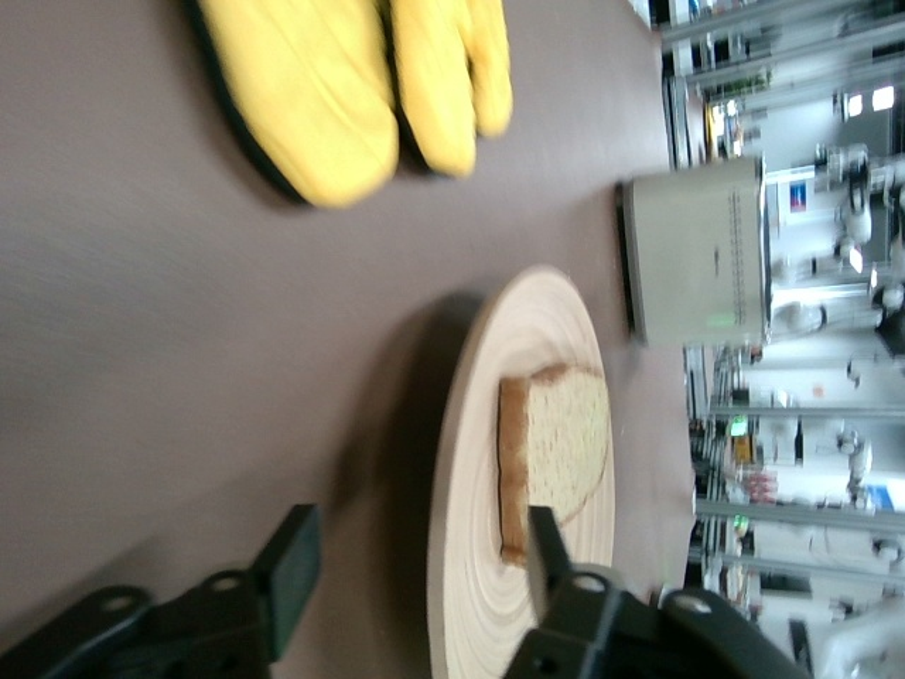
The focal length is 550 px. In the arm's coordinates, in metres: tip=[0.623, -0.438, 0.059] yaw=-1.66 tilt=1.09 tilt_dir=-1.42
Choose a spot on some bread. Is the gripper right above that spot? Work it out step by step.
Bread: at (567, 453)
Going straight down, the gripper lands at: (270, 533)
Error right in the picture ≈ 0.226 m
Error up in the picture ≈ 0.012 m
Picture right, in the arm's axes = (cos(yaw), sin(yaw)) = (cos(-1.66), sin(-1.66)) = (-0.089, -0.996)
Picture up, in the arm's axes = (-sin(yaw), cos(yaw)) = (0.996, -0.089)
Move = error right * picture right + error up * picture up = 0.226 * (-0.089, -0.996) + 0.012 * (0.996, -0.089) = (-0.008, -0.226) m
Goal = tip + move = (0.623, -0.438) + (-0.008, -0.226) = (0.615, -0.664) m
Length of the move = sqrt((-0.008)^2 + (-0.226)^2) = 0.226 m
Lined up (within 0.02 m)? 0.226 >= 0.02, so no
